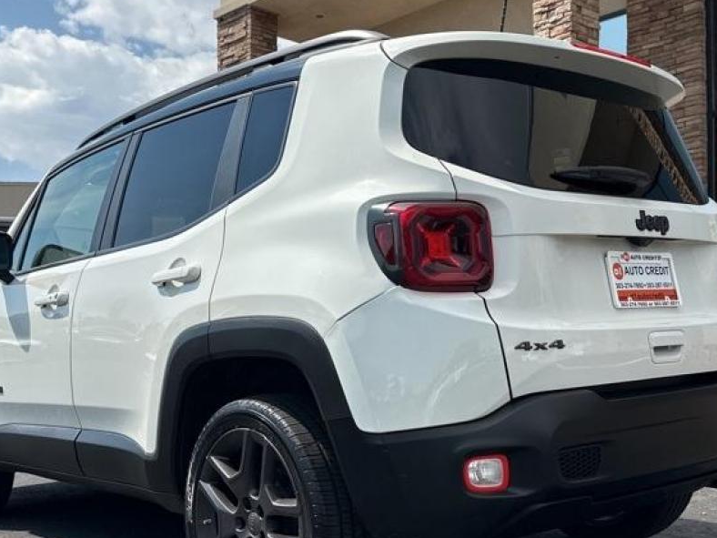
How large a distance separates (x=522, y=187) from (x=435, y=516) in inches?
38.5

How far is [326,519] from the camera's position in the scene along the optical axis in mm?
2662

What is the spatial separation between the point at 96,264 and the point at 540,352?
205 cm

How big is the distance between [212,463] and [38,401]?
1.42 metres

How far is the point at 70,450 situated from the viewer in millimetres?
3871

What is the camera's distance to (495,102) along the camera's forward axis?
290cm

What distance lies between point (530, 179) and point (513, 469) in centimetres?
87

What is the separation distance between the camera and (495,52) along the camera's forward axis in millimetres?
2963

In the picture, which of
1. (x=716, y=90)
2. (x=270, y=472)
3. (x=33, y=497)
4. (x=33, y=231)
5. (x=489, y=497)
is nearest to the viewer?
(x=489, y=497)

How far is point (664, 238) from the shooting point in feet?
9.98

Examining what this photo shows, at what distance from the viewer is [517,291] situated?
2582 mm

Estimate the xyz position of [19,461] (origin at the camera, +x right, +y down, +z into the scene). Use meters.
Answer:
(-1.58, 0.90, 4.33)

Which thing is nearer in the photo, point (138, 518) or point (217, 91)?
point (217, 91)

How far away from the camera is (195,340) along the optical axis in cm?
314

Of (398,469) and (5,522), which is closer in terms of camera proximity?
(398,469)

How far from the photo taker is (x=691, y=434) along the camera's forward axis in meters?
2.79

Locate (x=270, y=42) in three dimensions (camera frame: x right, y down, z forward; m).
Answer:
(-1.45, -3.76, 15.76)

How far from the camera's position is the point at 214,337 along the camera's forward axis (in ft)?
10.0

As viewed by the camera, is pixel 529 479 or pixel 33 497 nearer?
pixel 529 479

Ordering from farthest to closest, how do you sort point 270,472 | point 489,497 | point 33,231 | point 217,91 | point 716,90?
point 716,90 → point 33,231 → point 217,91 → point 270,472 → point 489,497

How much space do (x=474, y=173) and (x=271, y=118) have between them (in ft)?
2.84

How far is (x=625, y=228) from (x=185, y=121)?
5.91 ft

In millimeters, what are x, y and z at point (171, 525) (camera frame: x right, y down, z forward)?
(-979, 1347, 4832)
